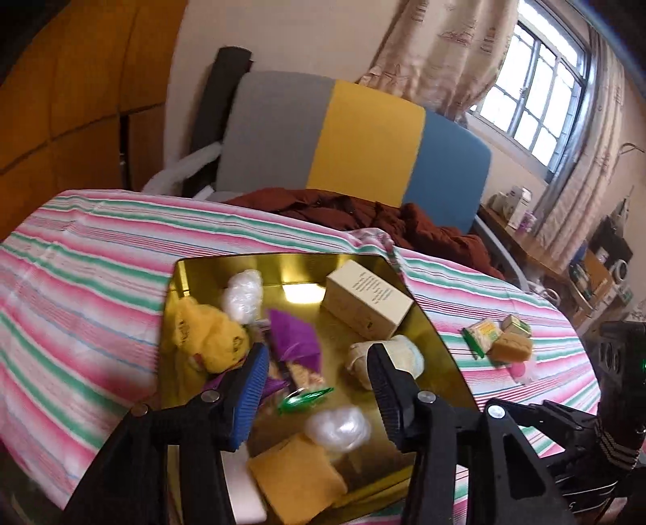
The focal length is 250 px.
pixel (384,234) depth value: 50.8 cm
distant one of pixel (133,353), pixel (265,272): pixel (265,272)
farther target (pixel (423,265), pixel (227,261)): pixel (423,265)
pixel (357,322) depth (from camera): 28.6 cm
